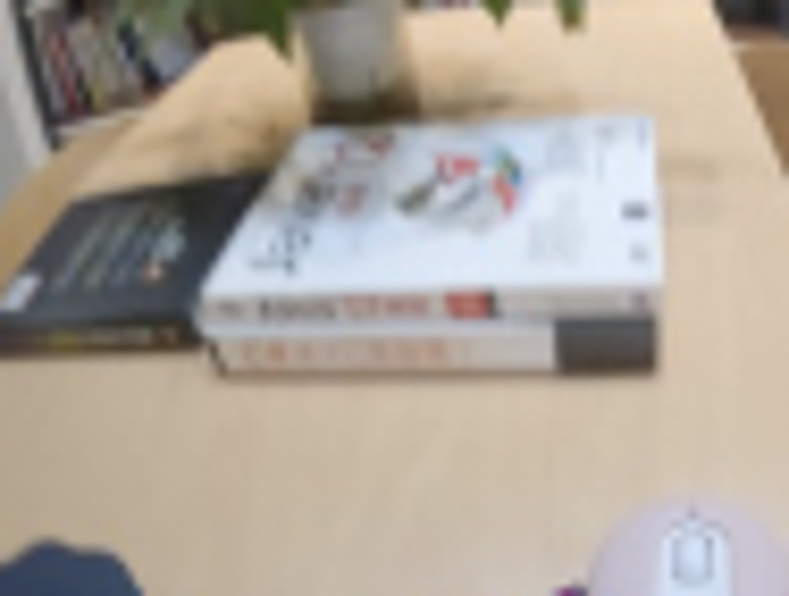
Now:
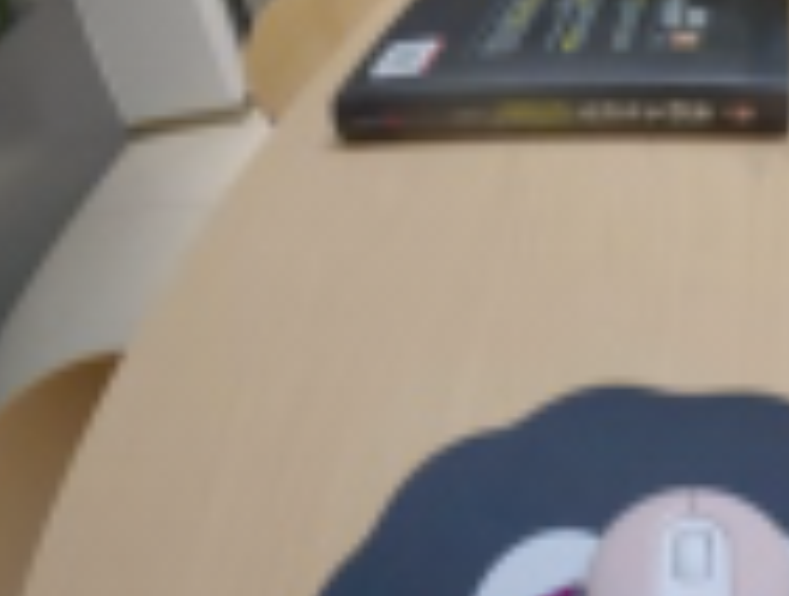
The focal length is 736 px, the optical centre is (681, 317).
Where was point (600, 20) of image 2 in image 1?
[119, 256]
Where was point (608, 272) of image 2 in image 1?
[70, 463]
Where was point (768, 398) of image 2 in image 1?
[107, 556]
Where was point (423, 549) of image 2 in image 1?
out of view
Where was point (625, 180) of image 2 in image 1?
[102, 391]
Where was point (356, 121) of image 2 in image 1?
out of view
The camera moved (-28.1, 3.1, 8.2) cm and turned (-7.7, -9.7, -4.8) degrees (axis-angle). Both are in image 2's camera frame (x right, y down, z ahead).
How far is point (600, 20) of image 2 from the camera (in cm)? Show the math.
Match in image 1: (119, 256)
Lens distortion: too large to triangulate
Depth by eye ≈ 38.7 cm
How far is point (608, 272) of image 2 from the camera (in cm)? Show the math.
Match in image 1: (70, 463)
Lens distortion: too large to triangulate
Depth by eye ≈ 29.8 cm
